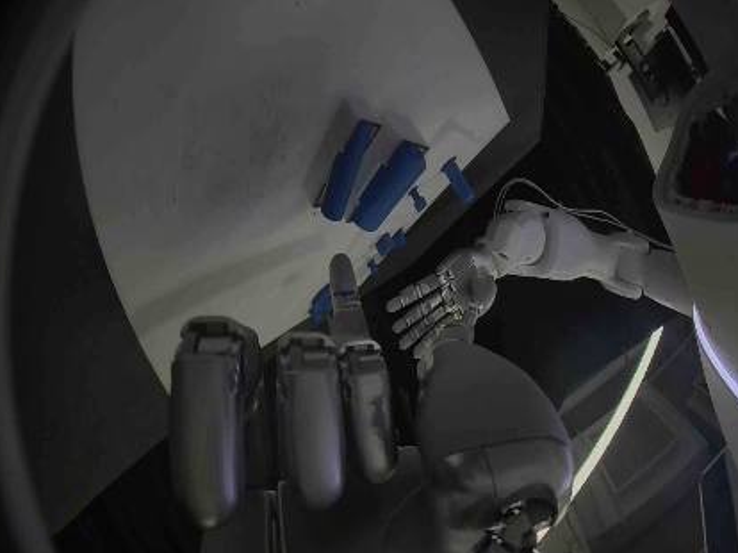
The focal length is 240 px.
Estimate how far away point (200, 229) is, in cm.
9.6
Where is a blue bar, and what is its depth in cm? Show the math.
Position in the image: (343, 177)
Edge pixels: (326, 218), (365, 122)
Apparent size = √((365 - 326)² + (218 - 122)²) = 104 px
Real size ≈ 5.0 cm
Depth = focal length × real size / apparent size = 240 × 5.0 / 104 = 11.5 cm
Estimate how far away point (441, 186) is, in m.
0.317
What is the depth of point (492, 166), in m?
0.443
